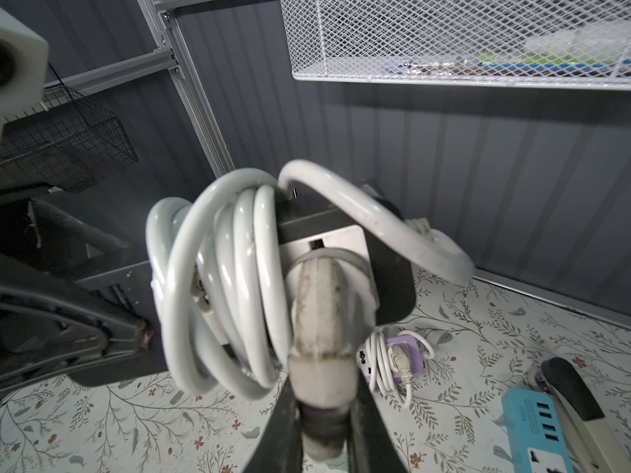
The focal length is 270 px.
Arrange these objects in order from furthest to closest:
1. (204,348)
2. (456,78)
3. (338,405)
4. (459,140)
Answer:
1. (459,140)
2. (456,78)
3. (204,348)
4. (338,405)

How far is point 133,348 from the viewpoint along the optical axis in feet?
0.357

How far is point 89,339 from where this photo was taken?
0.366ft

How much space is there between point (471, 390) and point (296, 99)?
55.6 cm

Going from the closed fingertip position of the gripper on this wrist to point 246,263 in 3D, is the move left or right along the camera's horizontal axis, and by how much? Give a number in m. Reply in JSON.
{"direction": "left", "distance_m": 0.028}

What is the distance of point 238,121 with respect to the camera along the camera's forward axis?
2.220ft

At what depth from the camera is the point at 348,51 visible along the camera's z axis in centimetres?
29.4

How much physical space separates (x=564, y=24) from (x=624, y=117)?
154 millimetres

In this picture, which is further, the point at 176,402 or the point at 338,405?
the point at 176,402

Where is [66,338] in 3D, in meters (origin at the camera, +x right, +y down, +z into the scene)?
(-0.100, 0.039, 0.113)

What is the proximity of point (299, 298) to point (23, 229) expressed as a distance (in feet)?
0.475

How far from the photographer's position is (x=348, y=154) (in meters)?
0.539

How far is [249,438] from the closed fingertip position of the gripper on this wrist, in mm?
379

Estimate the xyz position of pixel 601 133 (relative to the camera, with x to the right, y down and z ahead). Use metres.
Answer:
(0.346, -0.116, 0.300)

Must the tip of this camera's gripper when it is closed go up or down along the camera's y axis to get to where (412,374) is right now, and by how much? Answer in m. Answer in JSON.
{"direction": "down", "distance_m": 0.126}

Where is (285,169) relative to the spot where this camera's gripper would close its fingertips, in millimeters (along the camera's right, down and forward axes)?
(-16, -72, 3)

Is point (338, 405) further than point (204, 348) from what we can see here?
No

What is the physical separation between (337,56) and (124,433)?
58.7cm

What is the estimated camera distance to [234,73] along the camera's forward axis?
58.7 centimetres

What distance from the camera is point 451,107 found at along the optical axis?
1.244 ft

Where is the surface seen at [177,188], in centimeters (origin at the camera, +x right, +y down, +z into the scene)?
(-36.3, -12.0, 72.1)

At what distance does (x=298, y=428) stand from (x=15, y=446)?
0.652m

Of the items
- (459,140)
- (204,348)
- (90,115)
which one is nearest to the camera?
(204,348)

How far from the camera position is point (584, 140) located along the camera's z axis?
0.313m

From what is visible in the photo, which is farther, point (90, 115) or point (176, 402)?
point (90, 115)

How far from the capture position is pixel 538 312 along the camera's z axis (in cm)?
42.5

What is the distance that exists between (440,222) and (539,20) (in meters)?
0.324
